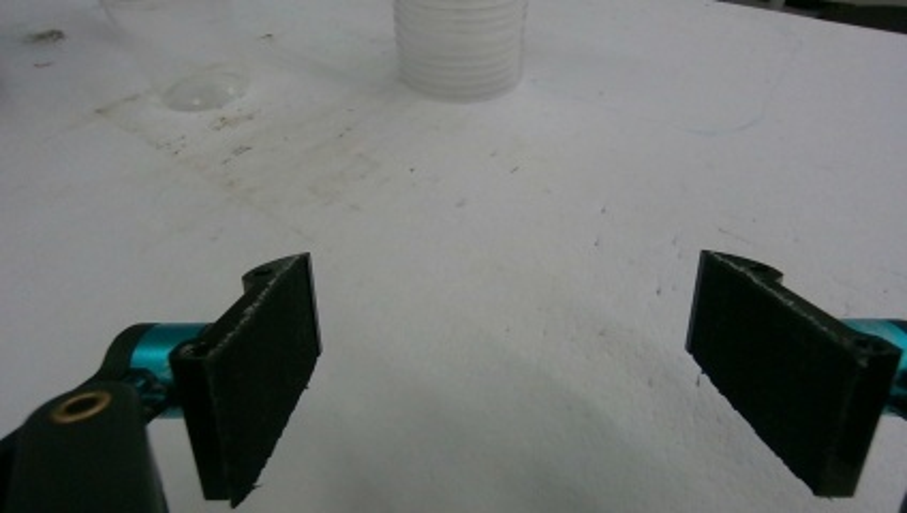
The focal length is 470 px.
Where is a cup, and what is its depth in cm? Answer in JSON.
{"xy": [458, 35], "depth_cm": 22.0}
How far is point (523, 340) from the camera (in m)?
0.139
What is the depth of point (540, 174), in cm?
19.8
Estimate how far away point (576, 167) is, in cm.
20.1
